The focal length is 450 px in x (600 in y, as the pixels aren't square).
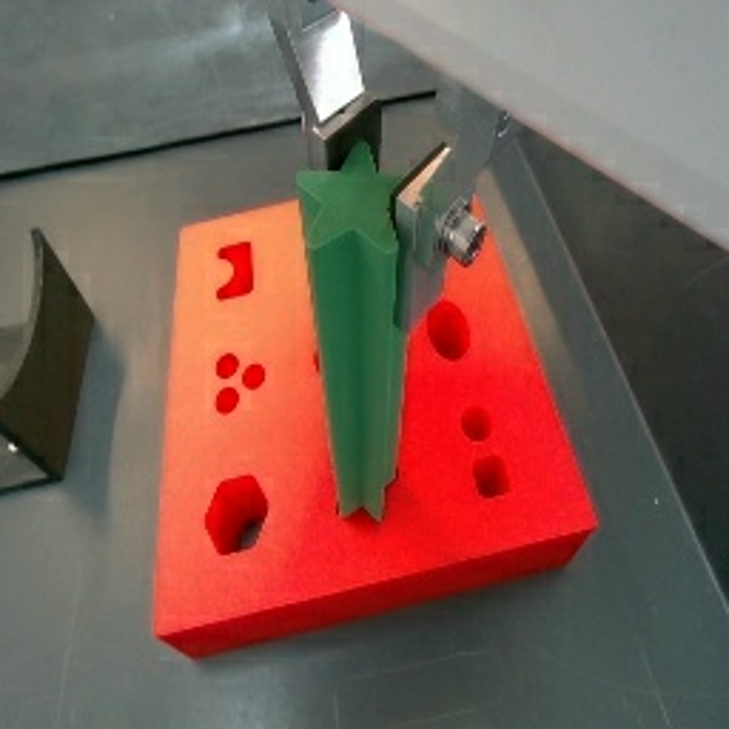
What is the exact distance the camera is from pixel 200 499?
24.9 centimetres

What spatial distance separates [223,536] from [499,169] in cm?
34.6

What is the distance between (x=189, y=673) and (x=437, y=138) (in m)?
0.404

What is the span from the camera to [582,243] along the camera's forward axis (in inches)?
14.26

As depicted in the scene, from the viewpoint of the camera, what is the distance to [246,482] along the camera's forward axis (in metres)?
0.259

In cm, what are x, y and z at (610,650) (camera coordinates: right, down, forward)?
(14.2, 12.0, 24.6)

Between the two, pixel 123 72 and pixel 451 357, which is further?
pixel 123 72

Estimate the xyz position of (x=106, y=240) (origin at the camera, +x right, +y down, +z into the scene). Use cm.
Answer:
(-23.7, -8.8, 41.9)

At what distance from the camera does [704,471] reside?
10.44 inches

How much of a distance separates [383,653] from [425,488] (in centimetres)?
7.7

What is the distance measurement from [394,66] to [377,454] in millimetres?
389

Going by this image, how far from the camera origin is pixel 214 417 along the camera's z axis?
0.272m

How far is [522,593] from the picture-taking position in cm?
26.2

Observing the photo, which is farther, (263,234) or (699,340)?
(263,234)

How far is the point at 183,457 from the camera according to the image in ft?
0.856

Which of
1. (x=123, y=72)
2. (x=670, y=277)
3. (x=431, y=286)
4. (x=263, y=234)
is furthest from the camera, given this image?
(x=123, y=72)

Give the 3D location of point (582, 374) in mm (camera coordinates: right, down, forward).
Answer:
(166, 6, 324)

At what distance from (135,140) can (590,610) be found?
517mm

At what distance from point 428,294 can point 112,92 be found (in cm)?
47.6

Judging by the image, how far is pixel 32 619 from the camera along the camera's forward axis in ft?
0.899

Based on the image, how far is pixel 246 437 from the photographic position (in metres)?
0.264

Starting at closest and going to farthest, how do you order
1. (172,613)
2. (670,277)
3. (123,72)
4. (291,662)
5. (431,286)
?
1. (431,286)
2. (172,613)
3. (291,662)
4. (670,277)
5. (123,72)
